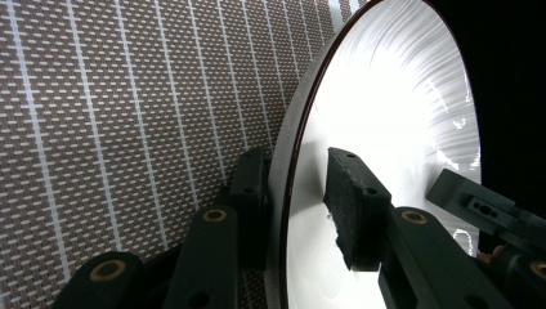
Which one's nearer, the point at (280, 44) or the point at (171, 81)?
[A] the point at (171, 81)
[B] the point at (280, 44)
A
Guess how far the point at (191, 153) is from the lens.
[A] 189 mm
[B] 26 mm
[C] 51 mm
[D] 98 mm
D
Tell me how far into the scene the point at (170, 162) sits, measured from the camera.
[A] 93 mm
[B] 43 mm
A
